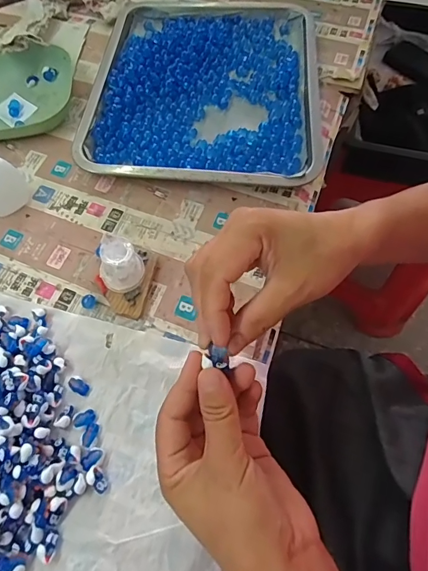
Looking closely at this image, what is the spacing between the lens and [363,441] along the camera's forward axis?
469 millimetres

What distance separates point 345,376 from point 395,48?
745 mm

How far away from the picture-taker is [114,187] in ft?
1.386

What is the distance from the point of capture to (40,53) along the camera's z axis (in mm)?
463

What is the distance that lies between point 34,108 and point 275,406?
44.6cm

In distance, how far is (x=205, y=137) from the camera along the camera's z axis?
445 millimetres

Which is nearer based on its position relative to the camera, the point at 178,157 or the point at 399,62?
the point at 178,157

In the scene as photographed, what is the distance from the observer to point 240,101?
470 mm

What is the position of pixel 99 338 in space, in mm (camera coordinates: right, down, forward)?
(-100, 41, 356)

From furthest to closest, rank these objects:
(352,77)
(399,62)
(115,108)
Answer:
(399,62) > (352,77) > (115,108)

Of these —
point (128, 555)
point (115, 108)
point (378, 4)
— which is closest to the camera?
point (128, 555)

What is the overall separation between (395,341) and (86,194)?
3.060 feet

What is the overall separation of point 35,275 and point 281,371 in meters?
0.289

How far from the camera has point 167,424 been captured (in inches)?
11.07

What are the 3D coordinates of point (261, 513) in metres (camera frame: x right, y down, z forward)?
(0.022, 0.117, 0.248)

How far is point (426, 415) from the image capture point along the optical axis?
45.1cm

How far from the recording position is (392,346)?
44.06 inches

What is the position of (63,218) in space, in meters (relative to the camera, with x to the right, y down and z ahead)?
(-0.156, -0.072, 0.405)

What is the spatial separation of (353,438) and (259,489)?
24.8cm

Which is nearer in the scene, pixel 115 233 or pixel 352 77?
pixel 115 233

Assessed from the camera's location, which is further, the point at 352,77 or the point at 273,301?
the point at 352,77

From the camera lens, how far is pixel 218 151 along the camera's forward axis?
16.96 inches

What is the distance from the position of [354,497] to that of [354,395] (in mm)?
93
